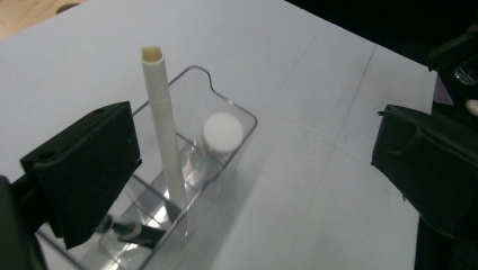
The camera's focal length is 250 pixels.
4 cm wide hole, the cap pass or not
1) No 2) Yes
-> 2
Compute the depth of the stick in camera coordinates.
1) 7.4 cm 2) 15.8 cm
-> 2
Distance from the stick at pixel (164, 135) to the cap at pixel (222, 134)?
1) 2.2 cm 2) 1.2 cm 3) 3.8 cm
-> 3
